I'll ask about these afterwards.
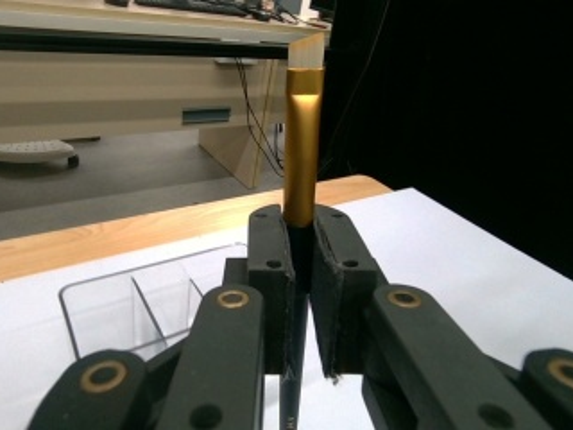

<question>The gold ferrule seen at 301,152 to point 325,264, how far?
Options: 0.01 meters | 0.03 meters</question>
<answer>0.03 meters</answer>
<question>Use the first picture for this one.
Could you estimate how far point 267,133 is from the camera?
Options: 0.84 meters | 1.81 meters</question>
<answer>1.81 meters</answer>
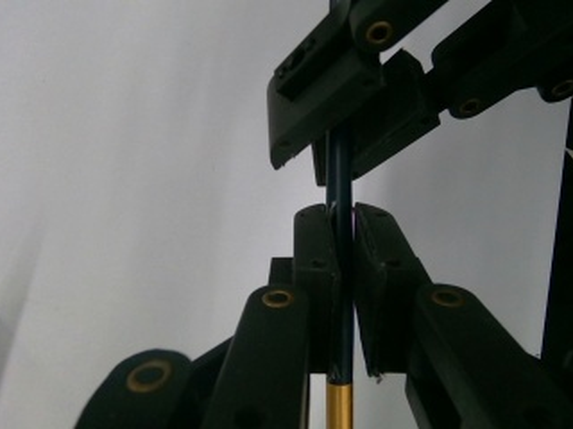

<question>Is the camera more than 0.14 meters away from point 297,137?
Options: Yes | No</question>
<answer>No</answer>
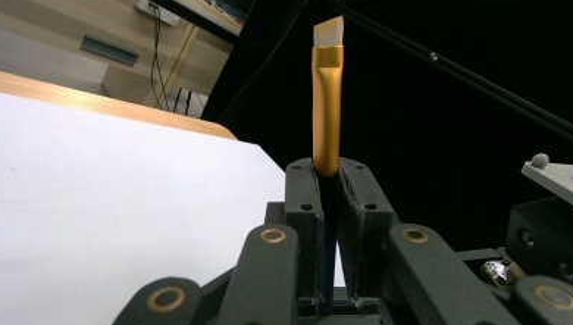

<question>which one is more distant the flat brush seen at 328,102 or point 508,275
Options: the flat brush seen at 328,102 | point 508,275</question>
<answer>point 508,275</answer>
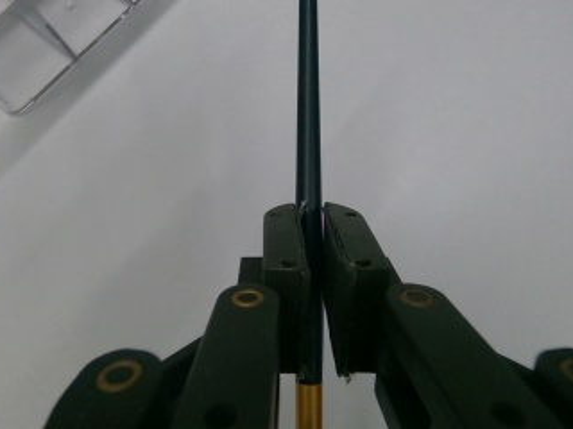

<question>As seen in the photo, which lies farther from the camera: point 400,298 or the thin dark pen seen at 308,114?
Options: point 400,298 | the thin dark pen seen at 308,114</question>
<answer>the thin dark pen seen at 308,114</answer>
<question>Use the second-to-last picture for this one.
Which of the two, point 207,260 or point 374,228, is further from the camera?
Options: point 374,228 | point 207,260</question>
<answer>point 207,260</answer>
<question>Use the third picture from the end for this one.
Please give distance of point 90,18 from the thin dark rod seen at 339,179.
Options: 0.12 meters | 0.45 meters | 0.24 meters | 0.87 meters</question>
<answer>0.24 meters</answer>
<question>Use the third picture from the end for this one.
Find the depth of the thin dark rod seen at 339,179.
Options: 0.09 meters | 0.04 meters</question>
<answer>0.09 meters</answer>
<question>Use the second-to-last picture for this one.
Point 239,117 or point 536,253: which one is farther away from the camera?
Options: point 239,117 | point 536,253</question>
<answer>point 239,117</answer>
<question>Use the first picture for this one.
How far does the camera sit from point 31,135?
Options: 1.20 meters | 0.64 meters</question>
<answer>1.20 meters</answer>
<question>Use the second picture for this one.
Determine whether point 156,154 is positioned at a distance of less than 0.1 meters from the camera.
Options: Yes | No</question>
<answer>No</answer>
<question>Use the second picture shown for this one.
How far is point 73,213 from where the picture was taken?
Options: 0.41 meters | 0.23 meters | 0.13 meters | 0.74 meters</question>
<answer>0.23 meters</answer>
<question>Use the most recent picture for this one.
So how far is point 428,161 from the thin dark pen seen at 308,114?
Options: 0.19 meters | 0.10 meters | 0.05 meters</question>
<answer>0.10 meters</answer>
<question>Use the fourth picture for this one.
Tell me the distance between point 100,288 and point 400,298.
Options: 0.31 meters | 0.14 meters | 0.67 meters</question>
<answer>0.14 meters</answer>
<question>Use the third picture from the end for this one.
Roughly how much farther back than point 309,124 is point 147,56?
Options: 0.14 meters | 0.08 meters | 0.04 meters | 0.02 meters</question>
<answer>0.14 meters</answer>
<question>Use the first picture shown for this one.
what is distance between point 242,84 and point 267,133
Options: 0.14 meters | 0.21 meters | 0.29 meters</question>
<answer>0.29 meters</answer>
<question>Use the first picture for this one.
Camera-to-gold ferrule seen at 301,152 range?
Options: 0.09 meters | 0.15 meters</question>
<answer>0.09 meters</answer>
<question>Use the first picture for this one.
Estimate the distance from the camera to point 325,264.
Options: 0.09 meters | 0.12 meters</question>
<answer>0.09 meters</answer>
